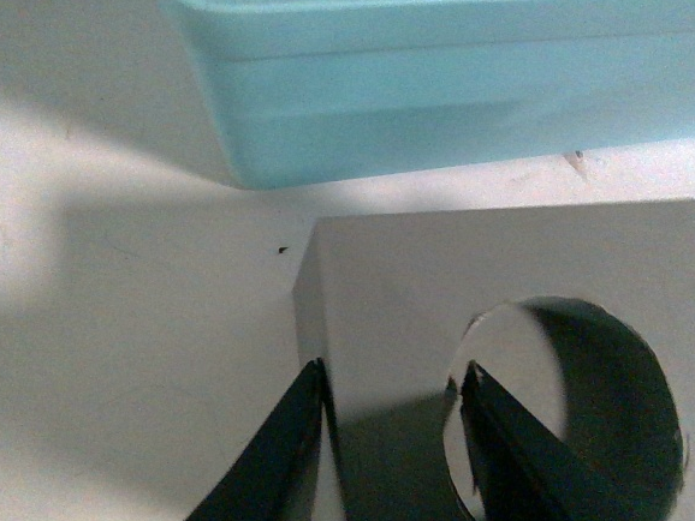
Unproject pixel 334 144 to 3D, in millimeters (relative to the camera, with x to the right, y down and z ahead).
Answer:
(-4, -34, 143)

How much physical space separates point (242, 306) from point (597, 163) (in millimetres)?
158

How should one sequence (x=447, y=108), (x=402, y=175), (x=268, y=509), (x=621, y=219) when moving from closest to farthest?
(x=268, y=509) → (x=621, y=219) → (x=447, y=108) → (x=402, y=175)

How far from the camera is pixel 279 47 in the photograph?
8.8 cm

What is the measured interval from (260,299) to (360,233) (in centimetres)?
8.3

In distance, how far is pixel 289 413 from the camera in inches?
3.18

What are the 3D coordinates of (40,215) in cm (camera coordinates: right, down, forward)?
(-10.5, -1.5, 16.1)

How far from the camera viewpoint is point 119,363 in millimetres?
154

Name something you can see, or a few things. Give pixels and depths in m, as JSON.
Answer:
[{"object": "cube", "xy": [413, 295], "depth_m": 0.092}]

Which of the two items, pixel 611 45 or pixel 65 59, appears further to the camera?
pixel 65 59

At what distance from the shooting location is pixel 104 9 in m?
0.184

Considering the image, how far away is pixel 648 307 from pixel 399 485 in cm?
6.3

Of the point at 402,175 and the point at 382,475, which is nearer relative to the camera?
the point at 382,475

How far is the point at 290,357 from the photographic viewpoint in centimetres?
16.4

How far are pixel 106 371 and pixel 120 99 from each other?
0.099 meters

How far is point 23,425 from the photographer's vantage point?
0.478ft

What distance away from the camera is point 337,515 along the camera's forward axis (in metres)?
0.089

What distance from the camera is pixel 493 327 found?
107mm
